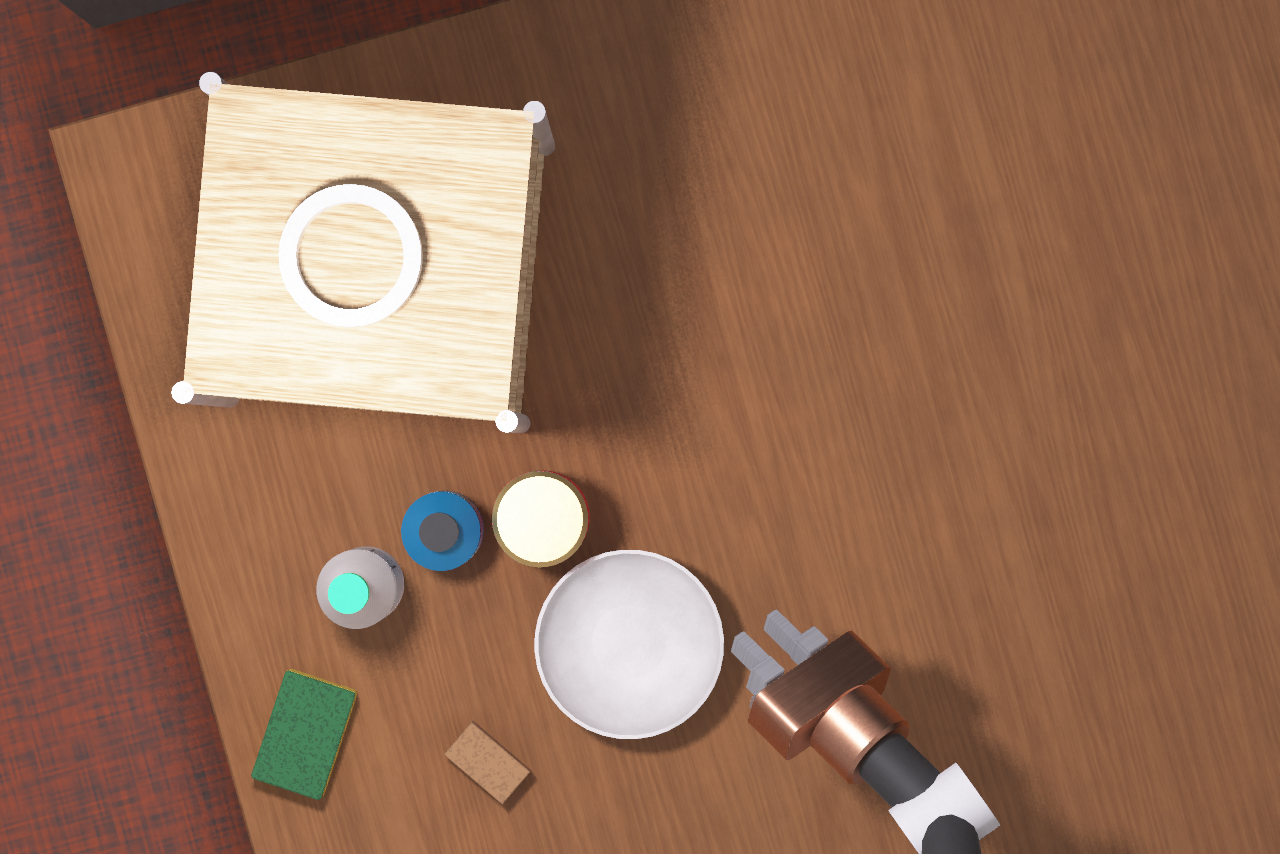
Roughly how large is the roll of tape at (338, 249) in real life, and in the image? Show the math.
Physical size ≈ 10.1 cm
Edges: (286, 223), (414, 287)
Size in the image = √((414 − 286)² + (287 − 223)²) = 143 px
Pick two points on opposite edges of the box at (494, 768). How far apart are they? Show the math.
Physical size ≈ 6.0 cm
Edges: (458, 737), (516, 787)
Size in the image = √((516 − 458)² + (787 − 737)²) = 77 px
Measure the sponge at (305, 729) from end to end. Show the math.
Physical size ≈ 9.1 cm
Edges: (286, 789), (322, 679)
Size in the image = √((322 − 286)² + (789 − 679)²) = 116 px
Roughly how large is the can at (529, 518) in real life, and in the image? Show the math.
Physical size ≈ 7.4 cm
Edges: (492, 518), (589, 518)
Size in the image = 589 − 492 = 97 px
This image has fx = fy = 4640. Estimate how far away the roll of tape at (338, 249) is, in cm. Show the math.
Distance = focal length × physical size / size in the image = 4640 × 10.1 / 143 = 327.7 cm
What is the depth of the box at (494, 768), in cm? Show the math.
Distance = focal length × physical size / size in the image = 4640 × 6.0 / 77 = 361.6 cm
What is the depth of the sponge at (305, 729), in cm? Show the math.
Distance = focal length × physical size / size in the image = 4640 × 9.1 / 116 = 364.0 cm
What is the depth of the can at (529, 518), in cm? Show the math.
Distance = focal length × physical size / size in the image = 4640 × 7.4 / 97 = 354.0 cm
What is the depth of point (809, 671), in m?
3.508
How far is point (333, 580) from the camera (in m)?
3.443
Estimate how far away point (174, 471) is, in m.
3.675
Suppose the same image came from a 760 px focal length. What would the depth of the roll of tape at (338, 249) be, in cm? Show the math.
Distance = focal length × physical size / size in the image = 760 × 10.1 / 143 = 53.7 cm
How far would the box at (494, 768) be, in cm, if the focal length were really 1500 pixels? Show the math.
Distance = focal length × physical size / size in the image = 1500 × 6.0 / 77 = 116.9 cm
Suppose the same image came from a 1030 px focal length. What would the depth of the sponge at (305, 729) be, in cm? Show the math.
Distance = focal length × physical size / size in the image = 1030 × 9.1 / 116 = 80.8 cm
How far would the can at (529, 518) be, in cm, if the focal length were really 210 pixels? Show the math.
Distance = focal length × physical size / size in the image = 210 × 7.4 / 97 = 16.0 cm
